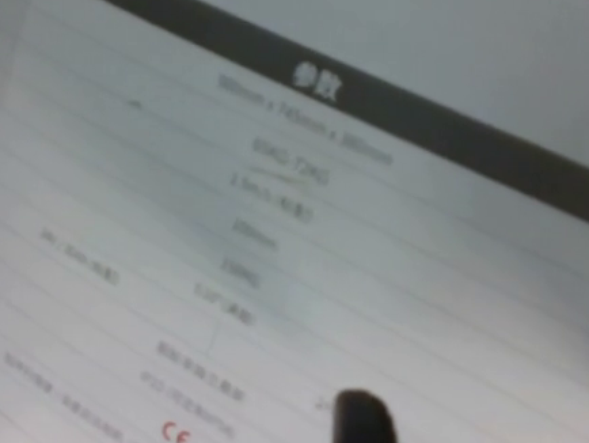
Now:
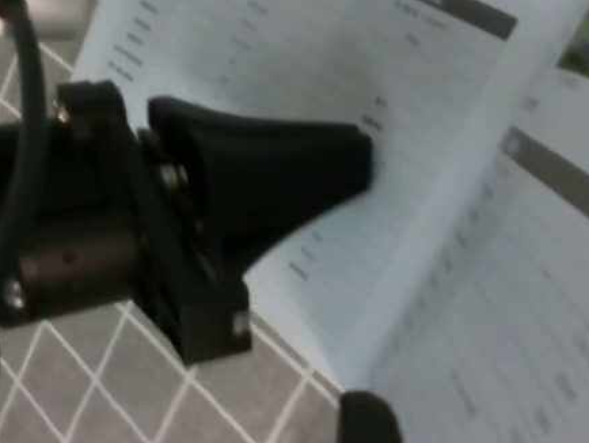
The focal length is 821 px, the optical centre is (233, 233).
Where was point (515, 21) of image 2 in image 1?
out of view
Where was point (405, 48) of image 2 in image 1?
out of view
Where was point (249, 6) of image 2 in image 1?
out of view
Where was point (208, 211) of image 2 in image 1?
out of view
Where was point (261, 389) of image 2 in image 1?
out of view
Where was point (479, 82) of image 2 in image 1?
out of view
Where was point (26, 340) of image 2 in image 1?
out of view
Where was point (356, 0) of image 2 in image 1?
out of view
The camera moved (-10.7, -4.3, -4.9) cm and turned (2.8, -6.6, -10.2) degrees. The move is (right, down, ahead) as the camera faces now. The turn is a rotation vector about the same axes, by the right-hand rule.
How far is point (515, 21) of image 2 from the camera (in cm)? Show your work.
Match in image 1: out of view, so can't triangulate
Depth ≈ 26.0 cm
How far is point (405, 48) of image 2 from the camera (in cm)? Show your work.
Match in image 1: out of view, so can't triangulate
Depth ≈ 27.6 cm
